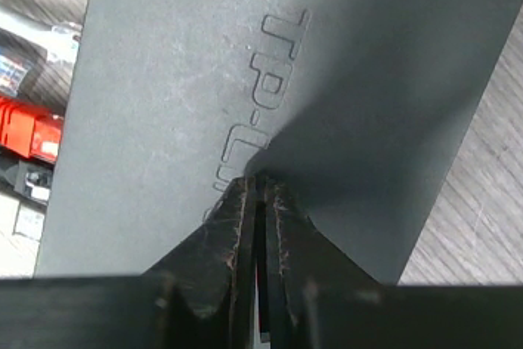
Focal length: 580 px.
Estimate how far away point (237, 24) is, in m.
0.140
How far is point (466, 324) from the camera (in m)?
0.033
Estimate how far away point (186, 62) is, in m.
0.144
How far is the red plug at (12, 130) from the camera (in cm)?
16.4
